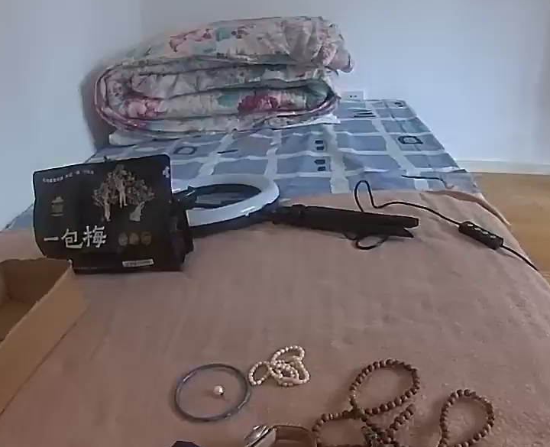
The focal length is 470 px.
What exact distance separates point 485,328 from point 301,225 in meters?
0.34

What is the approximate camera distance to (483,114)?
1.75 metres

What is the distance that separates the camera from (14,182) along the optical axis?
1.00 meters

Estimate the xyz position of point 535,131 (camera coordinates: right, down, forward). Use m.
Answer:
(1.059, -0.427, 1.745)

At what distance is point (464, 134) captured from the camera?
5.878ft

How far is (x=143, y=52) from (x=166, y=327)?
1.02 meters

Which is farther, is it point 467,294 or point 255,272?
point 255,272

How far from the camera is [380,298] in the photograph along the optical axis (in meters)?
0.51

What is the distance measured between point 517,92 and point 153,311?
1718 millimetres

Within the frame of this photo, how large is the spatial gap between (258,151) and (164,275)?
603 mm

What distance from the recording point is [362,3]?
1.62 m

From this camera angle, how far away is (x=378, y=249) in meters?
0.62

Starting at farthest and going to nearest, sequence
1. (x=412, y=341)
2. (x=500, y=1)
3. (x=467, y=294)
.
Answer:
(x=500, y=1)
(x=467, y=294)
(x=412, y=341)

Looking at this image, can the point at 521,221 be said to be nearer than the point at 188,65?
No

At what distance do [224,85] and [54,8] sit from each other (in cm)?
56.4

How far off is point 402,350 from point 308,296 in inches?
5.37

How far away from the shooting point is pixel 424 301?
0.49m

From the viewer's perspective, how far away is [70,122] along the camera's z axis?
1.26 m

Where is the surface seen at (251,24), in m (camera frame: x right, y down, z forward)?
(-0.094, -0.568, 1.271)

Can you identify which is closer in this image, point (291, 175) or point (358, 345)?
point (358, 345)

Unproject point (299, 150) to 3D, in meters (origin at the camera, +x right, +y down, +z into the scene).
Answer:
(0.055, -0.174, 1.129)

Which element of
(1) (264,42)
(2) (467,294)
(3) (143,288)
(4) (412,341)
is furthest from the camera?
(1) (264,42)

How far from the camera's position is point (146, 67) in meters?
1.28
